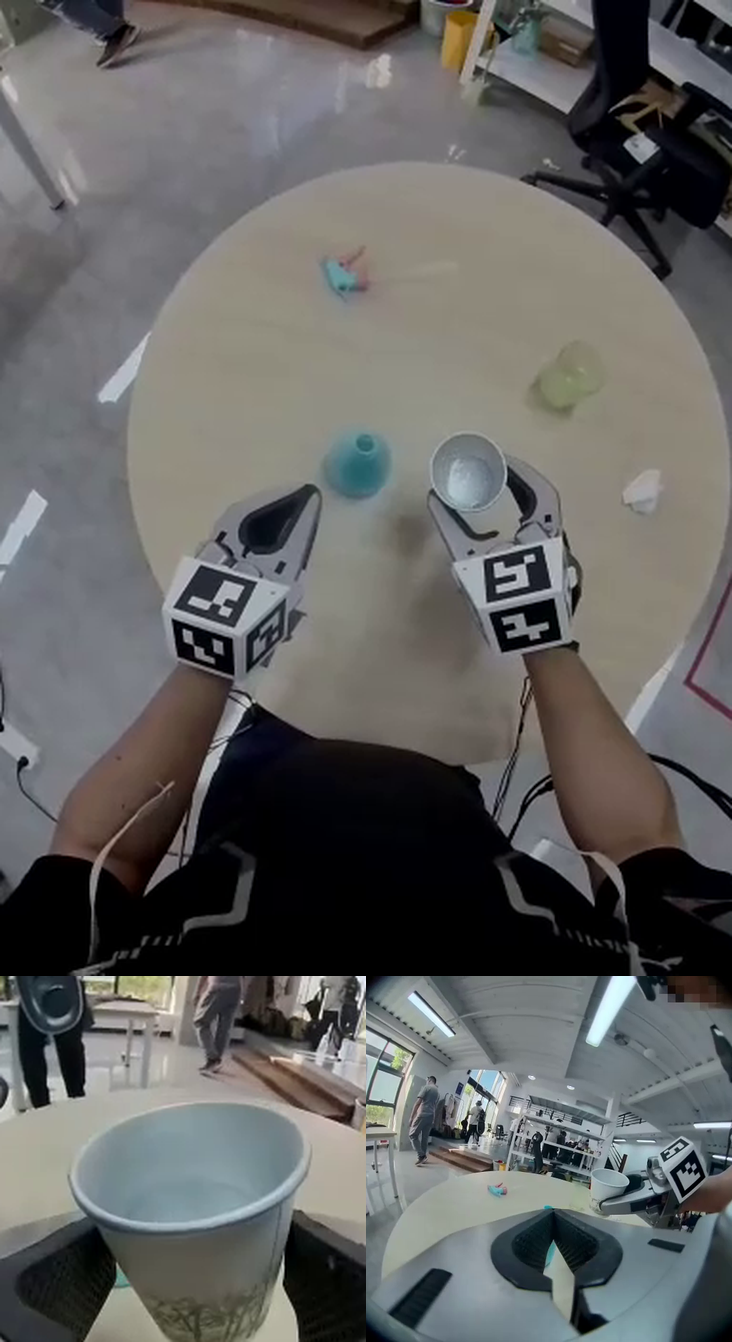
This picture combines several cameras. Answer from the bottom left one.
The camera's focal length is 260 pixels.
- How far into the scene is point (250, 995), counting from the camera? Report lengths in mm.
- 3784 millimetres.
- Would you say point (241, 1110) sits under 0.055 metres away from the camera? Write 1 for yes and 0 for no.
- 0
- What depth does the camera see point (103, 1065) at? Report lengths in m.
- 2.603 metres.
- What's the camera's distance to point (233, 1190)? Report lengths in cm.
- 10.7 centimetres.
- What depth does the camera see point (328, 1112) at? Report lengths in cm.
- 226.2 centimetres.
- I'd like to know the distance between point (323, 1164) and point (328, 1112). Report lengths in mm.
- 2157 millimetres.
